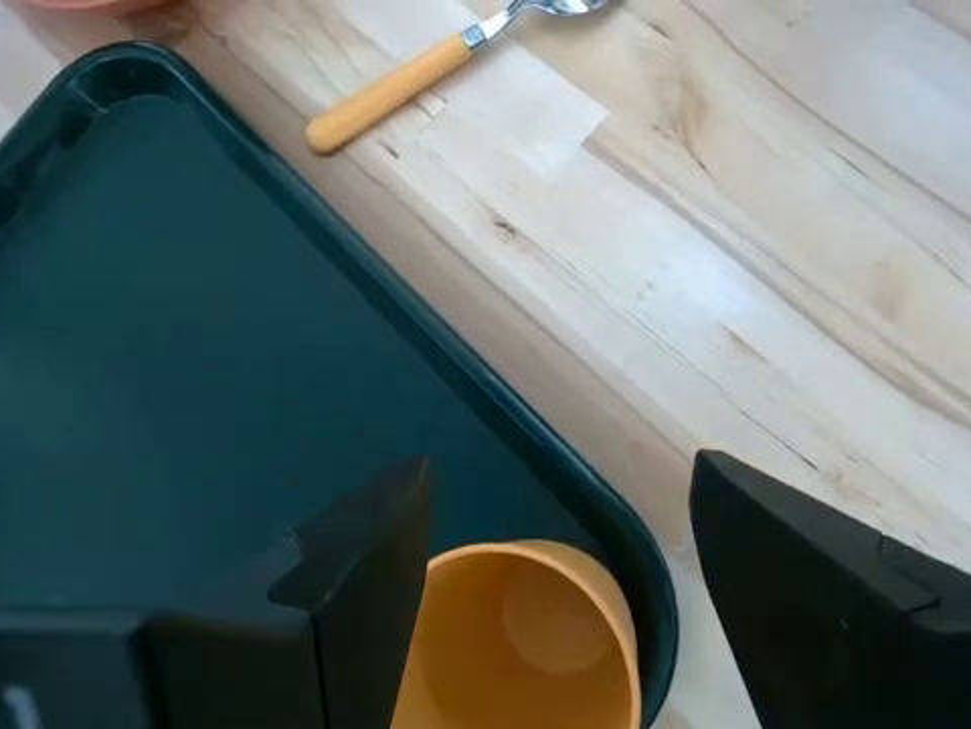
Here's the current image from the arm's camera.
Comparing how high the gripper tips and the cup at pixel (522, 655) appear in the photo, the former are higher.
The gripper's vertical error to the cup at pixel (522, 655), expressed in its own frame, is 0.157 m down.
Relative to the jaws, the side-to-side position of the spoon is 0.085 m left.
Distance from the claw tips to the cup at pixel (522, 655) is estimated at 0.199 m.
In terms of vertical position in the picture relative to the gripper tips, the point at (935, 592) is further down.
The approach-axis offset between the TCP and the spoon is 0.266 m.
